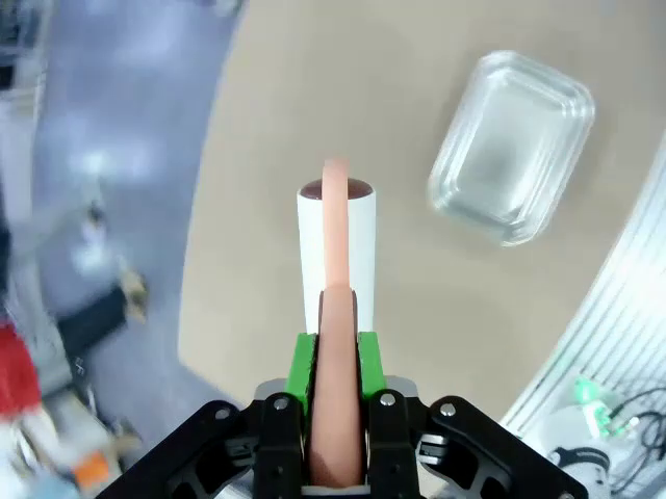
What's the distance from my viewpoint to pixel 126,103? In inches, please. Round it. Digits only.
69

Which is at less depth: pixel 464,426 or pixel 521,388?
pixel 464,426

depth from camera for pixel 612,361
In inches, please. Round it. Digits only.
21

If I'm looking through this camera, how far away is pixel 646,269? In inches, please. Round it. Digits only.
19

